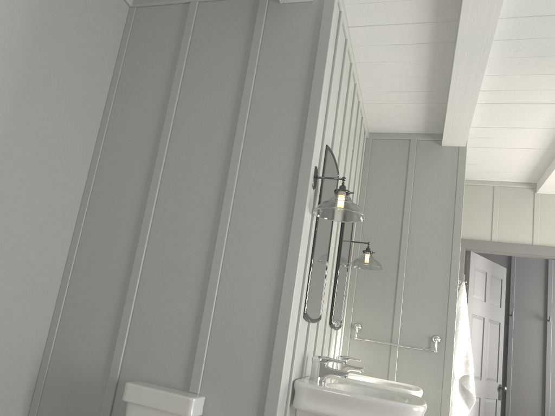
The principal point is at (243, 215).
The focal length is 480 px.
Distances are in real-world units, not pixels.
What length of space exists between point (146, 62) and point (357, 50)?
4.09 ft

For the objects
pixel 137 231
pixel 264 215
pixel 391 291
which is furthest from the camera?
pixel 391 291

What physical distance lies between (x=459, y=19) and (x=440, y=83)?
69 cm

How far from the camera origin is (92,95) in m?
2.49

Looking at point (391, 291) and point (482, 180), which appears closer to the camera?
point (391, 291)

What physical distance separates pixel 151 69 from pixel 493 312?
400 centimetres

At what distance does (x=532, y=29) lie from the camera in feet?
7.99

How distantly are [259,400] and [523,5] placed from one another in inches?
86.4

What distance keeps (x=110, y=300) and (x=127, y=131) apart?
876 mm

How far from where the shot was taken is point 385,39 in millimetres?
2708

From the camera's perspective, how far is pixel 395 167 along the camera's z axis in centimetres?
380

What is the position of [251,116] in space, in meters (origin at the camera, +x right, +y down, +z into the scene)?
(0.04, -0.47, 2.30)

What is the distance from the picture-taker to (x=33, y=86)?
6.96 ft

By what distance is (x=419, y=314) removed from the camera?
136 inches

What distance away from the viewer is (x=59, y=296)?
7.76ft

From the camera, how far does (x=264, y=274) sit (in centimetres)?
207

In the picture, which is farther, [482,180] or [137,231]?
[482,180]

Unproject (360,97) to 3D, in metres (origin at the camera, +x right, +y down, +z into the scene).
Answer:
(0.80, -0.82, 3.31)

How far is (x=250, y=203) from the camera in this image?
7.14ft

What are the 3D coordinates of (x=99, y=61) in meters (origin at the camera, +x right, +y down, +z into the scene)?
(-0.76, -0.81, 2.53)

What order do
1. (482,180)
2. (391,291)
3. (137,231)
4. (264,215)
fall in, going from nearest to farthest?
(264,215)
(137,231)
(391,291)
(482,180)

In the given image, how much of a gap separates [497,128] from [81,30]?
2912mm

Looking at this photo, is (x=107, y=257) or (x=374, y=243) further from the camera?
(x=374, y=243)
